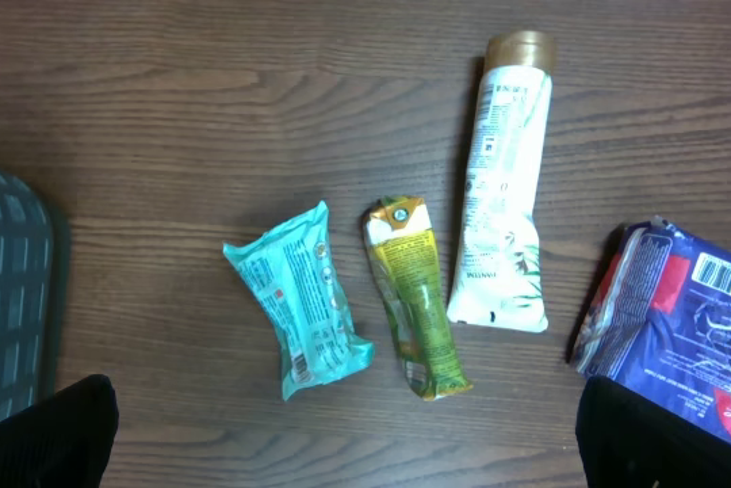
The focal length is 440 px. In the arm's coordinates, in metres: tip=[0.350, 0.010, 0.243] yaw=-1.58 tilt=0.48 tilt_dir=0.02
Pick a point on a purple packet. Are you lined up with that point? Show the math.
Purple packet: pixel (688, 326)
Going straight down, the gripper lands at: (340, 300)
Gap right in the image ~ 0.225 m
Gap up in the image ~ -0.011 m
Image right, in the arm's axes = (cos(yaw), sin(yaw)) = (cos(-1.58), sin(-1.58)) = (-0.009, -1.000)
Image up, in the arm's axes = (-sin(yaw), cos(yaw)) = (1.000, -0.009)
Move = gap right * image right + gap up * image up = 0.225 * (-0.009, -1.000) + (-0.011) * (1.000, -0.009) = (-0.013, -0.225) m
Goal = tip + move = (0.350, 0.010) + (-0.013, -0.225) = (0.337, -0.215) m
Length of the move = sqrt((-0.013)**2 + (-0.225)**2) = 0.225 m
Lined up (within 0.02 m)? 0.225 >= 0.02, so no
